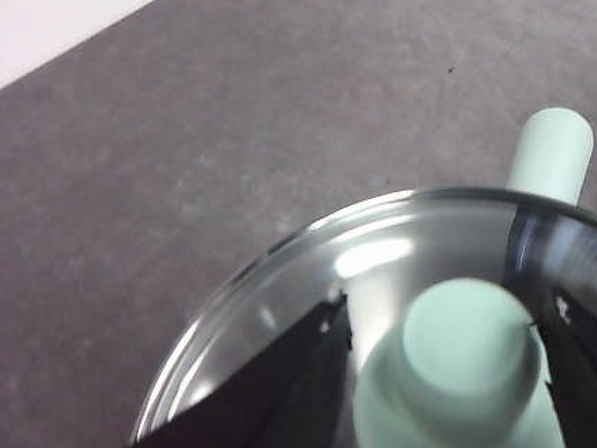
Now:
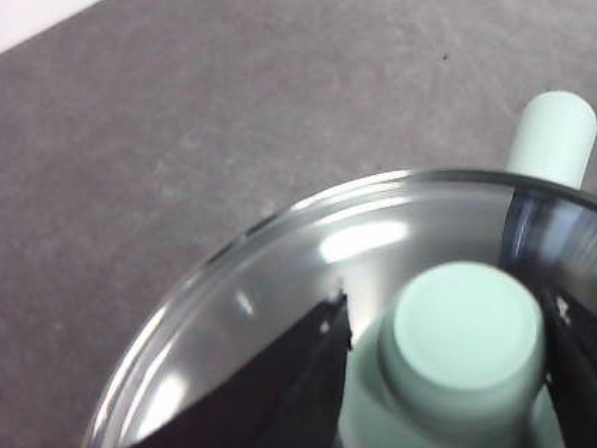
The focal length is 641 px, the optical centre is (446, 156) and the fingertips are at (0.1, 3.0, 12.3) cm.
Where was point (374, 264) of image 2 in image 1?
[385, 277]
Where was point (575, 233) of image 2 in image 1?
[575, 247]
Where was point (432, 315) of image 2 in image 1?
[435, 327]
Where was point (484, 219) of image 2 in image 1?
[489, 234]
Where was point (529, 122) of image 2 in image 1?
[529, 137]
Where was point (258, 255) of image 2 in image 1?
[279, 272]
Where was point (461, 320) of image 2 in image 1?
[462, 332]
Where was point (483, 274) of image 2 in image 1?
[482, 289]
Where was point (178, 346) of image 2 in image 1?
[209, 359]
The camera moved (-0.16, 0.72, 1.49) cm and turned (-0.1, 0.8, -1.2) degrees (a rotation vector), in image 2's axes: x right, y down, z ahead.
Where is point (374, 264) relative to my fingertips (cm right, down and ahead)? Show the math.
In image 1: (385, 277)
Lens distortion: small, but the shift is too small to rely on once the turn is undone
Depth ~ 19.0 cm
Right of the camera = (x - centre x) * depth / focal length = (374 - 446) * 19.0 / 641 = -2.1 cm
Down from the camera = (y - centre y) * depth / focal length = (264 - 156) * 19.0 / 641 = 3.2 cm
Offset = (right, down, depth) - fingertips = (-2.1, 3.2, 19.0) - (0.1, 3.0, 12.3) = (-2.2, 0.2, 6.7) cm
Between the fingers? no
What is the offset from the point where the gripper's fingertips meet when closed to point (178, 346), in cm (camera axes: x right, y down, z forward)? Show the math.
In image 1: (209, 359)
Lens distortion: small
Without the rotation = (209, 359) rotated by (0.1, -0.8, 1.2) degrees = (195, 354)
Shift in x = 195 - 178 = 17 px
Pixels from centre = 195 - 446 = -251 px
Depth = (focal length * move right - pixels from centre * move ahead) / shift = (641 * (-0.16) - (-251) * 1.49) / 17 = (-102.56 - (-373.99)) / 17 = 271.43 / 17 = 16.0 cm
Right of the camera = (x - centre x) * depth / focal length = (178 - 446) * 16.0 / 641 = -6.7 cm
Down from the camera = (y - centre y) * depth / focal length = (346 - 156) * 16.0 / 641 = 4.7 cm
Offset = (right, down, depth) - fingertips = (-6.7, 4.7, 16.0) - (0.1, 3.0, 12.3) = (-6.8, 1.7, 3.7) cm
Between the fingers? no
